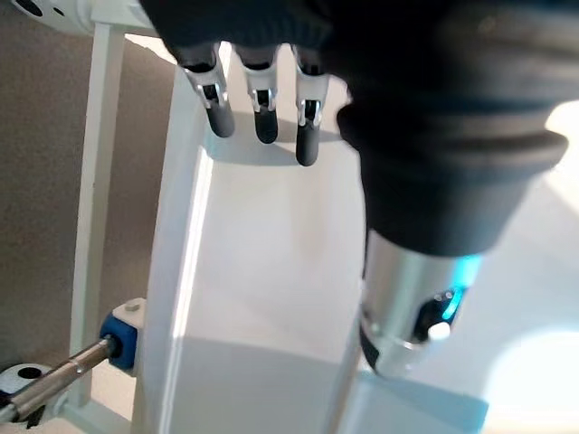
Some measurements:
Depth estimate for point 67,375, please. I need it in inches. 8.4 inches
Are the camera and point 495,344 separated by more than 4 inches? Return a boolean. true
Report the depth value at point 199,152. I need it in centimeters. 18.1 centimeters
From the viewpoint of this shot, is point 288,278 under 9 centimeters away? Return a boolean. false
